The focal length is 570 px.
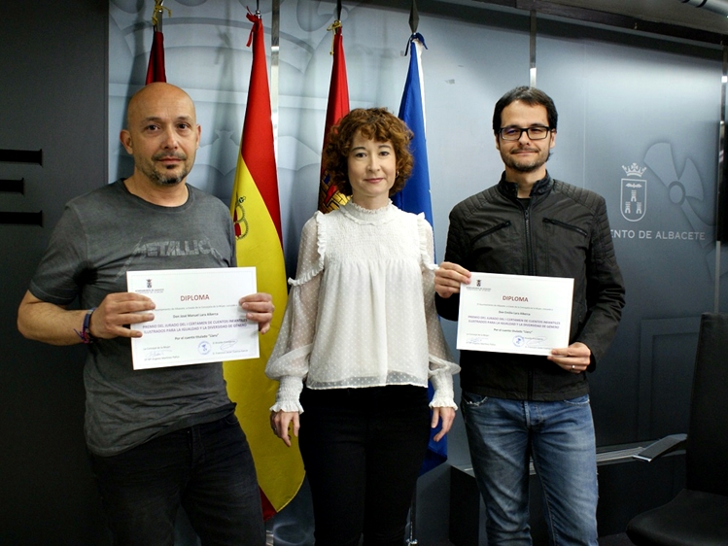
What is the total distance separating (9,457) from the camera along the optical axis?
2.13 metres

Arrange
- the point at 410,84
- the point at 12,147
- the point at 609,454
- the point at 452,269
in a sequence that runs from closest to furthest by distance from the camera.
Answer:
the point at 452,269 < the point at 12,147 < the point at 410,84 < the point at 609,454

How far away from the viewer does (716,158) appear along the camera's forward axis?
3.47m

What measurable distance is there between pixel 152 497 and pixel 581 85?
9.43 feet

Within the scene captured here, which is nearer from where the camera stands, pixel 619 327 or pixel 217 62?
pixel 217 62

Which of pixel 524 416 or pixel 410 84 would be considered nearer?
pixel 524 416

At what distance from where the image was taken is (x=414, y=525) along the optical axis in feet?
8.88

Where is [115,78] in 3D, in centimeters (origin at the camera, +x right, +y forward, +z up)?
(-100, 226, 78)

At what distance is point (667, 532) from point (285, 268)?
1.60m

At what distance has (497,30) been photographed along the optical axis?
2895 mm

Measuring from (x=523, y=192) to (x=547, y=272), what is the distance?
265 millimetres

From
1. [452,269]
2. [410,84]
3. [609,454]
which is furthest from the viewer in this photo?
[609,454]

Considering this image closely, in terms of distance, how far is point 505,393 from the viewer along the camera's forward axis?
5.54 feet

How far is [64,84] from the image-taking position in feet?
7.14

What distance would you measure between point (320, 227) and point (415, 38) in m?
1.29

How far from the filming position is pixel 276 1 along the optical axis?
2456 millimetres

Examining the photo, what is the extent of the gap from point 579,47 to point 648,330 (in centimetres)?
163

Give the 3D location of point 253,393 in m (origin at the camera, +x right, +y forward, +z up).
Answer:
(-0.44, 2.26, -0.48)

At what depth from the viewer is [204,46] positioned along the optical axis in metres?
2.38

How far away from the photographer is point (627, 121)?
3.24 meters

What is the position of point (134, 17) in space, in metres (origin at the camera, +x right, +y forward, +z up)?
(-0.92, 2.27, 1.03)

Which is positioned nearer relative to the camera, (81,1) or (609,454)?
(81,1)

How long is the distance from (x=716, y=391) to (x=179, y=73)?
2.41 m
